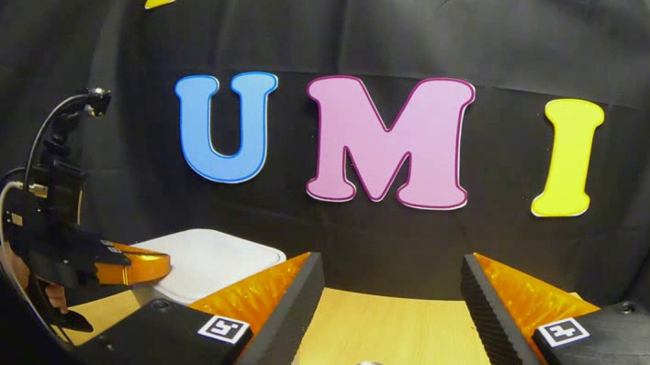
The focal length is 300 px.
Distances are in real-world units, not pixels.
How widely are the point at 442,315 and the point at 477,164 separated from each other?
17.34 inches

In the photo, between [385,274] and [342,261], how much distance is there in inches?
4.37

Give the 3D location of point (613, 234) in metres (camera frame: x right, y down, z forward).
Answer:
(0.714, 0.202, 0.467)

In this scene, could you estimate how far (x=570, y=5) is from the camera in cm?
38.3

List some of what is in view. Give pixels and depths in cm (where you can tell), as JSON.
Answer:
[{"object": "garbage bin", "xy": [207, 262]}, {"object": "desktop", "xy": [401, 342], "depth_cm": 53.9}]

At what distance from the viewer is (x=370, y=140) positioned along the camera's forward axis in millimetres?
583

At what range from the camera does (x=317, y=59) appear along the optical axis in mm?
583

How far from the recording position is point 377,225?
25.35 inches

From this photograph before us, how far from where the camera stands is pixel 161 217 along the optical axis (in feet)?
2.44

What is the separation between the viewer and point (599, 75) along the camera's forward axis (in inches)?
15.77

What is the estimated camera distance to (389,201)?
61.4 centimetres

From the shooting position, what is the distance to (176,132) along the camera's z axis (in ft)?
2.31

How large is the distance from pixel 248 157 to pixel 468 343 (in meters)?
0.70

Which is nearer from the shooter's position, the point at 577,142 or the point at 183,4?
the point at 577,142

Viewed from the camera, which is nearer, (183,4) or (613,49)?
(613,49)

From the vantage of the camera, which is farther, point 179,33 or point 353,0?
point 179,33

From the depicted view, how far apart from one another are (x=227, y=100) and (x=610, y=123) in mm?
932

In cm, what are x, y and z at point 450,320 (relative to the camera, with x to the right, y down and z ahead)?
(27.9, 40.1, 60.1)
